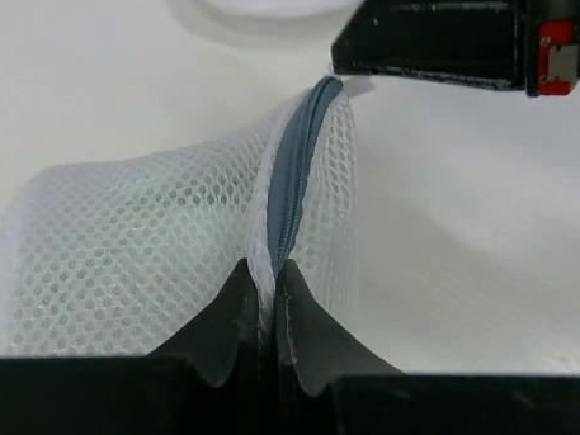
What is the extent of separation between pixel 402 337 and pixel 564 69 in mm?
204

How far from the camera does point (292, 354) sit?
3.12 inches

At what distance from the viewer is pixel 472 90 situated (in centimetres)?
35.6

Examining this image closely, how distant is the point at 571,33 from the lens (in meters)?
0.13

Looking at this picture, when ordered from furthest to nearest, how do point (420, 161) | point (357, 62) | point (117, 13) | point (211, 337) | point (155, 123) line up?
point (117, 13)
point (155, 123)
point (420, 161)
point (357, 62)
point (211, 337)

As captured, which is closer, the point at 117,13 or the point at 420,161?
the point at 420,161

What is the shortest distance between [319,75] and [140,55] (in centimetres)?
14.7

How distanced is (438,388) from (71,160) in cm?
37.7

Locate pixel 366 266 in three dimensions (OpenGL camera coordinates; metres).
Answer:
(0.048, -0.031, -0.318)

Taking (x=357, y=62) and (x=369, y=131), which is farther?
(x=369, y=131)

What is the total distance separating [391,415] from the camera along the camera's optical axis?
3.2cm

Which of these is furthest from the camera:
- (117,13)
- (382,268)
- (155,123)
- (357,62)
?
(117,13)

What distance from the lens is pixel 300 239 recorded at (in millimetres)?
149

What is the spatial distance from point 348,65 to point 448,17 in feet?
0.15

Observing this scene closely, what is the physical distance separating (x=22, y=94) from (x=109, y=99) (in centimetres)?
7.8

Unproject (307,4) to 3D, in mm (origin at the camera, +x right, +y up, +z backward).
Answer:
(12, 150, -347)

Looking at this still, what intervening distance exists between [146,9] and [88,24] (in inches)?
2.05

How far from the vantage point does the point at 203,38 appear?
393 mm

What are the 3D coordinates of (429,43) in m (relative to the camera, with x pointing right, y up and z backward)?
(0.048, 0.060, -0.171)

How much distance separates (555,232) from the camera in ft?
1.04

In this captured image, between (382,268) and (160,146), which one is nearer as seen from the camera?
(382,268)

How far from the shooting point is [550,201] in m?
0.32

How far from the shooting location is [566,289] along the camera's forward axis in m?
0.30
